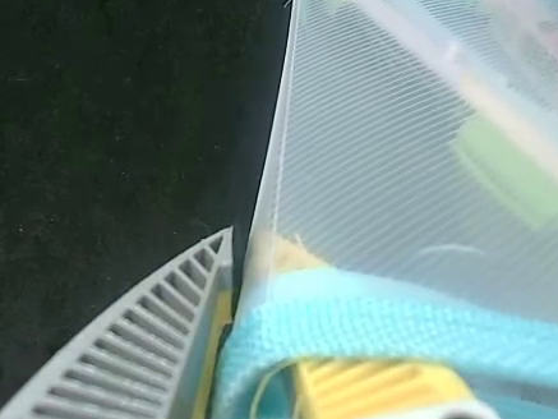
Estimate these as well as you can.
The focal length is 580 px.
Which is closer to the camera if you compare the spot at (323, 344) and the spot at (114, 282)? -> The spot at (323, 344).
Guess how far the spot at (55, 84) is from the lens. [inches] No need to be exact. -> 11 in.
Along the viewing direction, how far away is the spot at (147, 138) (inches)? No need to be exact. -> 10 in.
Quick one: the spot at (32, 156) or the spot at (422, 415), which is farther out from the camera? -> The spot at (32, 156).
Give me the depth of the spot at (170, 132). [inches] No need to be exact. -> 10 in.
